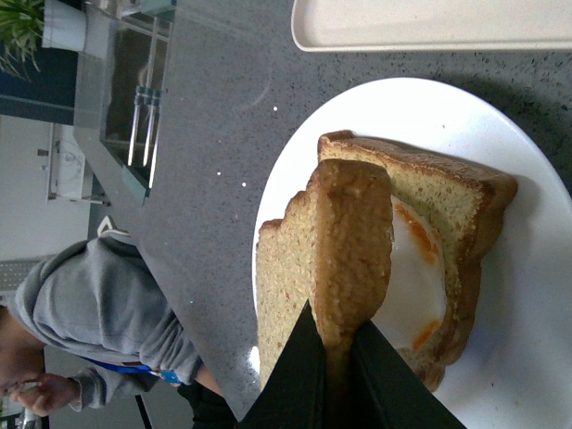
Seen from the camera, point (398,140) lies at a depth of 201 mm.
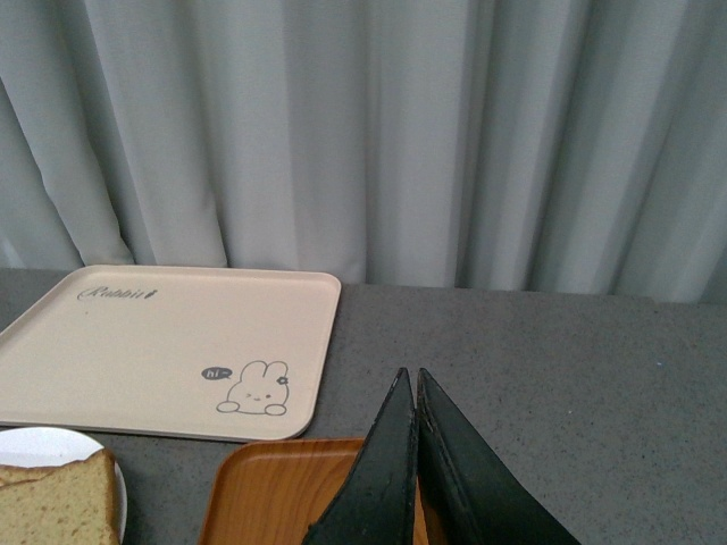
Seen from the camera, point (299,148) lies at a depth of 518 mm.
